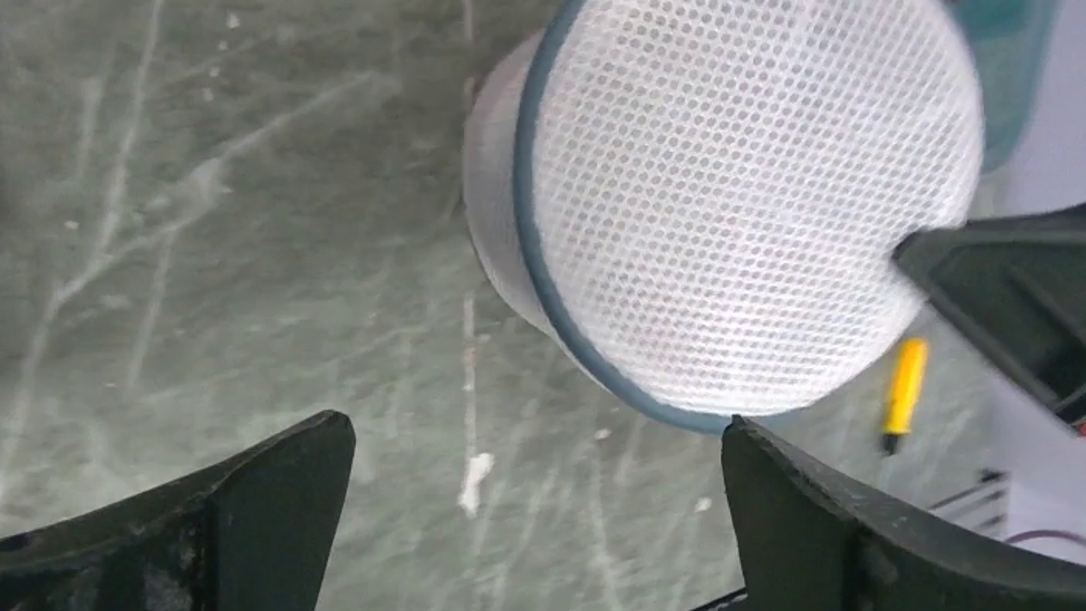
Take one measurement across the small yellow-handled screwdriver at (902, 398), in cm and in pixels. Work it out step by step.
Actual span ≈ 10.1 cm
Edges: (888, 454), (918, 339)
Span in the image = √((918 - 888)² + (454 - 339)²) = 119 px
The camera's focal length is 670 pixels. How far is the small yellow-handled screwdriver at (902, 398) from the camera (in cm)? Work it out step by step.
Depth = focal length × actual span / span in the image = 670 × 10.1 / 119 = 56.9 cm
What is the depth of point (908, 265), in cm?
22.2
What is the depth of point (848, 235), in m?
0.218
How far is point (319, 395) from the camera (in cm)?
28.6
